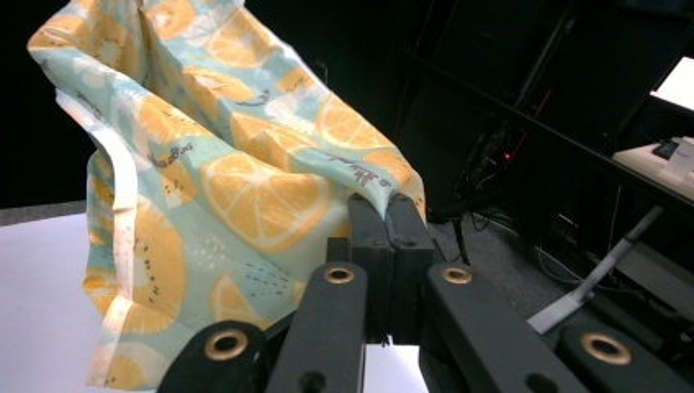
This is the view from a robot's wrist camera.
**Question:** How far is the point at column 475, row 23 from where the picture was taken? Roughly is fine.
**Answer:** 1.4 m

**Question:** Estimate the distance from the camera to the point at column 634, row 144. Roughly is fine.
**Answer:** 1.4 m

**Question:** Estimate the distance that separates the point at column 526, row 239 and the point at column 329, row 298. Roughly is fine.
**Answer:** 1.8 m

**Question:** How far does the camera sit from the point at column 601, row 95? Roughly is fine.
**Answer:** 1.5 m

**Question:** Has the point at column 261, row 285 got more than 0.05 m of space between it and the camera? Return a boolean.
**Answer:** true

